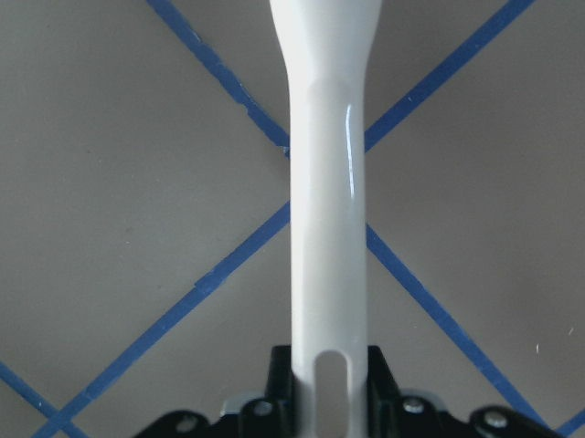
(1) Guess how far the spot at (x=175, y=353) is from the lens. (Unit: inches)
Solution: around 10.9 inches
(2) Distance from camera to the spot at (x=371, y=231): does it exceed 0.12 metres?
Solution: yes
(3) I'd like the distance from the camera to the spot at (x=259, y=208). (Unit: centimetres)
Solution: around 25.8 centimetres
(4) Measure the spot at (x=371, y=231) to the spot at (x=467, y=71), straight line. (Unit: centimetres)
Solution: around 10.9 centimetres
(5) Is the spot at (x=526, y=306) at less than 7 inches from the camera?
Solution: no
